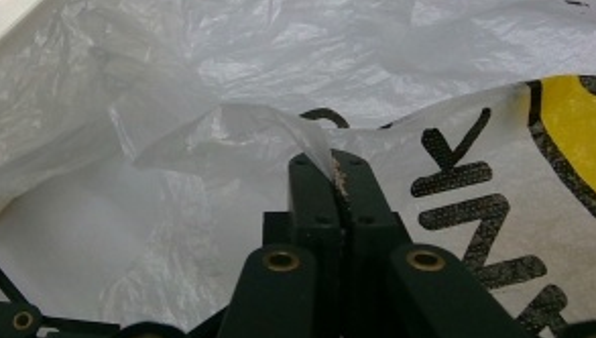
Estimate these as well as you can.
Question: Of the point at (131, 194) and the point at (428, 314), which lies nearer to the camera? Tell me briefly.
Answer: The nearer one is the point at (428, 314).

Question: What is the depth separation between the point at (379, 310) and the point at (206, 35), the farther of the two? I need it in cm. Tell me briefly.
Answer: Something like 15.4 centimeters.

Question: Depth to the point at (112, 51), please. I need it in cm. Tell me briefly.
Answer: I'd estimate 21.6 centimeters.

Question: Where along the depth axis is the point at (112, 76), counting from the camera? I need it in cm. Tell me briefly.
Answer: 21.7 centimeters or so.

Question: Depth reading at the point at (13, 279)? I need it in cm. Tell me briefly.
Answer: Roughly 24.2 centimeters.

